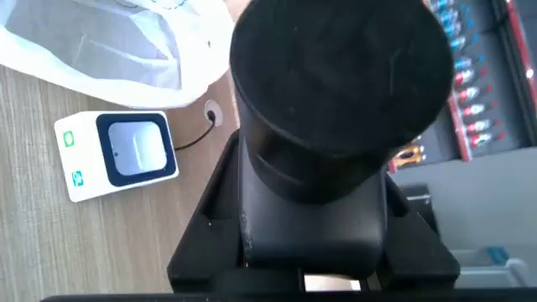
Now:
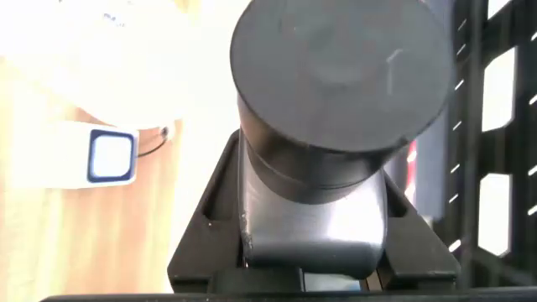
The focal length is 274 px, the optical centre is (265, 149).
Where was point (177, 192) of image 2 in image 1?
hidden
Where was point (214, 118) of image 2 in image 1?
hidden
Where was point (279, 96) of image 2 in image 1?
moved
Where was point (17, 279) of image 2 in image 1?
out of view
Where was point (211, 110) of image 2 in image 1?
hidden
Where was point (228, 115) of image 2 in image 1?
hidden
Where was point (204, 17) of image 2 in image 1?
out of view
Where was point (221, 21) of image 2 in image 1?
out of view
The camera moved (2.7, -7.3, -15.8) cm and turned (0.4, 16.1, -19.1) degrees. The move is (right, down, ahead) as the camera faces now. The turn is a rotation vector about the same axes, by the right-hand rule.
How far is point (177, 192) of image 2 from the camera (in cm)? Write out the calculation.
Match in image 1: hidden, so can't triangulate
Depth ≈ 72.9 cm
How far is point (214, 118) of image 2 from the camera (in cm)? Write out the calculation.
Match in image 1: hidden, so can't triangulate
Depth ≈ 72.5 cm
